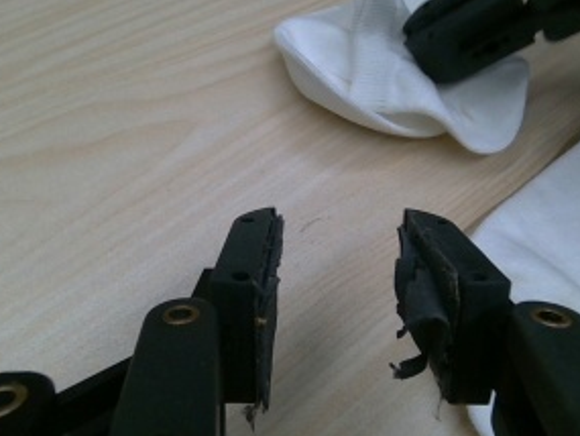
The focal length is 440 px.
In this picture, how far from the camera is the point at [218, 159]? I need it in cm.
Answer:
approx. 15.8 centimetres
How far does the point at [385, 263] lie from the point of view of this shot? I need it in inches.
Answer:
approx. 5.6 inches
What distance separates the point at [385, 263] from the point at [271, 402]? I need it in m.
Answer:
approx. 0.056 metres
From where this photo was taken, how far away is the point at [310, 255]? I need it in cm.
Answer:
approx. 14.2 centimetres
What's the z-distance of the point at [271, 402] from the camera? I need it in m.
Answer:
approx. 0.118 metres
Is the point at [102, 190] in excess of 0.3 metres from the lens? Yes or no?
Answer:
no
